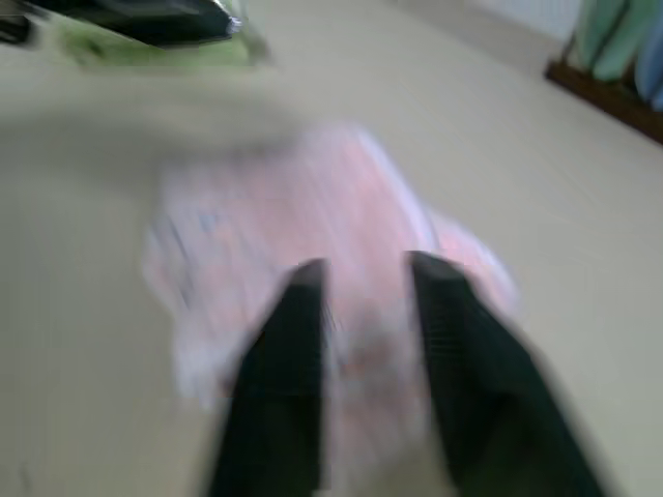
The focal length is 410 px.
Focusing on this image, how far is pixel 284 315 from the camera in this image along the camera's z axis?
0.075 m

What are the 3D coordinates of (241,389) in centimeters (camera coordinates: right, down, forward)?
(-1.3, 2.2, 6.4)

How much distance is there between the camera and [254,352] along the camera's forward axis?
0.068m

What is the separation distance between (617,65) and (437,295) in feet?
1.579

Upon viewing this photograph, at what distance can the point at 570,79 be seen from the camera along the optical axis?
453 mm

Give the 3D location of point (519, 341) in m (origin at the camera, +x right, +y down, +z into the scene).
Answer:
(0.032, 0.016, 0.068)

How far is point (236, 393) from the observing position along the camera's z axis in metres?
0.064

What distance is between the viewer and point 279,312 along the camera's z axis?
0.076 meters

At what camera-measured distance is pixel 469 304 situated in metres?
0.074

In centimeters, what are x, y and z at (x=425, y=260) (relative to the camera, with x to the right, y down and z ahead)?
(2.2, 0.3, 9.1)

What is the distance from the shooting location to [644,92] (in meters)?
0.404

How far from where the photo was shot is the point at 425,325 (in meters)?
0.082

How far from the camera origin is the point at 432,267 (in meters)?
0.087
